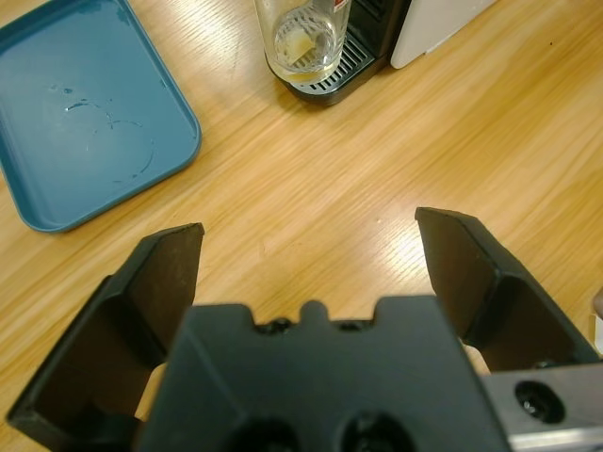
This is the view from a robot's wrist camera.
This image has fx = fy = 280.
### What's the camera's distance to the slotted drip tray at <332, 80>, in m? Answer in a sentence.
From the viewpoint of this photo, the slotted drip tray at <332, 80> is 0.244 m away.

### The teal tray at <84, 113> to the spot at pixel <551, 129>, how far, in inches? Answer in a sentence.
The distance separating the teal tray at <84, 113> and the spot at pixel <551, 129> is roughly 17.5 in.

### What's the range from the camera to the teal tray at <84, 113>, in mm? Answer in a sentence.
The estimated depth of the teal tray at <84, 113> from the camera is 258 mm.

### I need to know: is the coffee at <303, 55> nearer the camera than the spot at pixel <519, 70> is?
yes

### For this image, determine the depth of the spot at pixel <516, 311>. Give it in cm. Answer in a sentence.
The camera sees the spot at pixel <516, 311> at a depth of 7.3 cm.

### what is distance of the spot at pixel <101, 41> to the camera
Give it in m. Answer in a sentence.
The camera is separated from the spot at pixel <101, 41> by 0.271 m.

